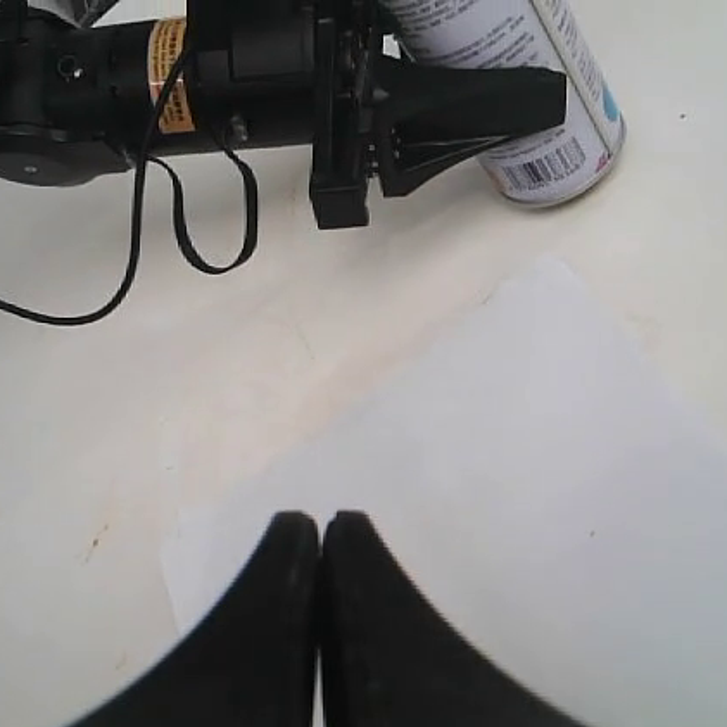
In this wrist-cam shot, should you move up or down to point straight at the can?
up
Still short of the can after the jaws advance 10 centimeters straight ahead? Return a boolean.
true
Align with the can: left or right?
right
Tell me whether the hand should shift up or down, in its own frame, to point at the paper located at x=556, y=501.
down
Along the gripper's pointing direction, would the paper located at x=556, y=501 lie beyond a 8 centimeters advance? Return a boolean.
true
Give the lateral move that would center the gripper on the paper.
9.0 centimeters to the right
